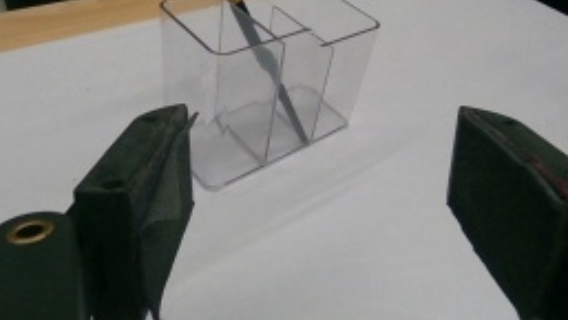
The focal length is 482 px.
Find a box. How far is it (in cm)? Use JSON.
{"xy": [272, 80], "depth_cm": 26.7}
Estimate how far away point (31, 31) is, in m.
0.436
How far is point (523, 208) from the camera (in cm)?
7.6
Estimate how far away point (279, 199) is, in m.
0.299
